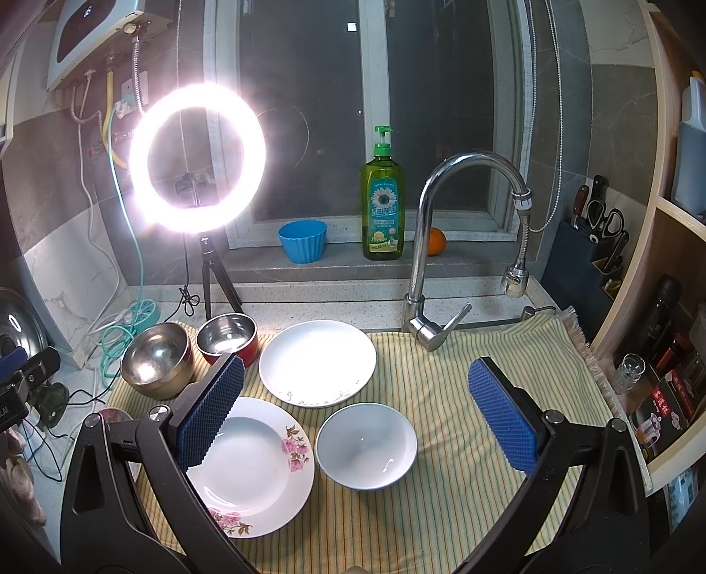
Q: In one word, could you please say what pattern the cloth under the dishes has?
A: Stripes
Q: How much farther off is the blue cup seen at x=303, y=241 than the point at x=148, y=445? Use inches.
A: 20.0 inches
Q: Can you see whether the flowered plate seen at x=252, y=464 or the orange seen at x=437, y=242 is farther from the camera?
A: The orange
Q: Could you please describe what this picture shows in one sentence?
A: Two gripper arms reach over a kitchen counter where plates and bowls rest on a cloth, with a faucet, a bright lamp and a soap bottle near the window behind.
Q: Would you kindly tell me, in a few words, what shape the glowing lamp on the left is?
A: A round ring
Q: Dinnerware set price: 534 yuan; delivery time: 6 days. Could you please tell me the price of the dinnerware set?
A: 534 yuan
Q: Any idea how far the white bowl seen at x=366, y=446 is from the soap bottle seen at x=382, y=203? Use inches.
A: 16.8 inches
Q: what is distance of the soap bottle seen at x=382, y=203 to the camera
Use inches.
A: 20.6 inches
